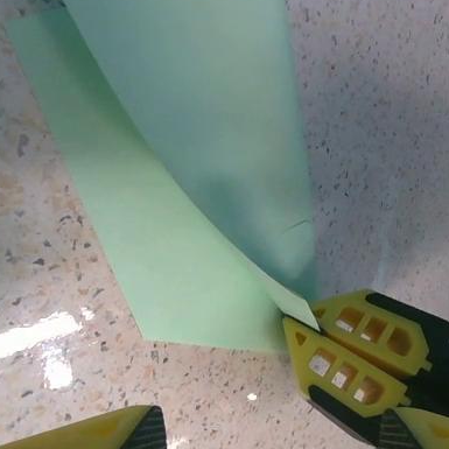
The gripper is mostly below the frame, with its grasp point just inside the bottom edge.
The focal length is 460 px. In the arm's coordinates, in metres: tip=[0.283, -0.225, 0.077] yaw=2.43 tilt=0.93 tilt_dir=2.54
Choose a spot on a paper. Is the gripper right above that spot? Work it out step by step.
Paper: at (191, 292)
Going straight down, the gripper lands at: (87, 326)
Gap right in the picture ~ 0.041 m
Gap up in the picture ~ -0.004 m
Picture right, in the arm's axes = (cos(yaw), sin(yaw)) = (cos(2.43), sin(2.43)) = (-0.757, 0.653)
Picture up, in the arm's axes = (-sin(yaw), cos(yaw)) = (-0.653, -0.757)
Move = gap right * picture right + gap up * picture up = 0.041 * (-0.757, 0.653) + (-0.004) * (-0.653, -0.757) = (-0.028, 0.030) m
Target = tip + move = (0.283, -0.225) + (-0.028, 0.030) = (0.255, -0.195) m
Length of the move = sqrt((-0.028)**2 + 0.030**2) = 0.041 m
Lined up (within 0.02 m)? 0.041 >= 0.02, so no
